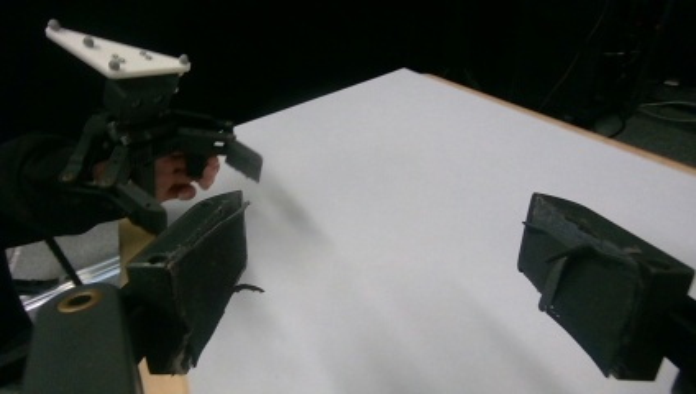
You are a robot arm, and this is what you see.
| sensor-to-spot at x=558, y=58 distance (metres) | 1.4 |
| depth reading for the spot at x=573, y=66 (metres) | 1.3 |
| nearest to cam (the spot at x=273, y=347|the spot at x=670, y=119) | spot at x=273, y=347 |
| estimated depth of the spot at x=437, y=74 (metres) | 1.6 |
| the spot at x=273, y=347 ↔ the spot at x=406, y=130 distance (metres) | 0.3 |
| Distance (the spot at x=416, y=337, the spot at x=558, y=58) (metres) | 1.5 |
| camera proximity the spot at x=416, y=337 vs the spot at x=406, y=130 | spot at x=416, y=337 |
